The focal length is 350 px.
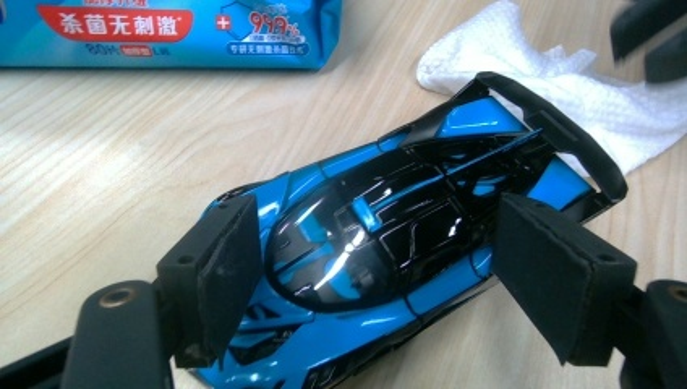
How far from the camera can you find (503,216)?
0.09m

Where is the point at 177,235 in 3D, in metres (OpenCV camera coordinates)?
(-0.063, 0.016, 0.132)

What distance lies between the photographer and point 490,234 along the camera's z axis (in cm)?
10.3

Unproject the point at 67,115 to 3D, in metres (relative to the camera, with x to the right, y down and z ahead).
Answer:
(-0.128, -0.036, 0.161)

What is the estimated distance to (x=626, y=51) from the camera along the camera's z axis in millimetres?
158

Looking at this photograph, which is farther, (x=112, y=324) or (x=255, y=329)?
(x=255, y=329)

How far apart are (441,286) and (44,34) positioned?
7.72 inches

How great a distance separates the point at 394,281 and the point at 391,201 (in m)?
0.02

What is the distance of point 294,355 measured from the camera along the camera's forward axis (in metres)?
0.09

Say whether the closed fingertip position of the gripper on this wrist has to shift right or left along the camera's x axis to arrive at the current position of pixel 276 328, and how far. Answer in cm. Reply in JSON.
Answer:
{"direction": "left", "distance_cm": 2.8}

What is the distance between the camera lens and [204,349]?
0.215ft

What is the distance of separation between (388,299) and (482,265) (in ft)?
0.10

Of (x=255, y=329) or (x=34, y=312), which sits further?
(x=34, y=312)

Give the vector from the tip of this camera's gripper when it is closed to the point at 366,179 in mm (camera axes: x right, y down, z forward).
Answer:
(-2, -12, -1)

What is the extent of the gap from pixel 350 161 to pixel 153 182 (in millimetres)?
85

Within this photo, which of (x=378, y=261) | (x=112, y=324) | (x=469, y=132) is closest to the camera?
(x=112, y=324)

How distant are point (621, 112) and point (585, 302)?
5.39 inches

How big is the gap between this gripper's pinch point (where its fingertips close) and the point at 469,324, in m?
0.05

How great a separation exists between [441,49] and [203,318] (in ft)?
0.58

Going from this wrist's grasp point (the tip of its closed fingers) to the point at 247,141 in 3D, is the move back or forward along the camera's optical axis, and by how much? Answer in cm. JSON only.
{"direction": "forward", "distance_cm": 4.5}

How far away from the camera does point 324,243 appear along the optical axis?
105 millimetres

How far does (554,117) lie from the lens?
0.13 meters

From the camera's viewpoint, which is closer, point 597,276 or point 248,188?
point 597,276

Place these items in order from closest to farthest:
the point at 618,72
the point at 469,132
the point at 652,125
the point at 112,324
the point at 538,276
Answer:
the point at 112,324 → the point at 538,276 → the point at 469,132 → the point at 652,125 → the point at 618,72

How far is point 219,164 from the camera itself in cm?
15.1

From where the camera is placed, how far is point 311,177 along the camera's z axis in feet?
0.39

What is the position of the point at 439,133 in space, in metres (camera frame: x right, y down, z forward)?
(0.035, -0.022, 0.129)
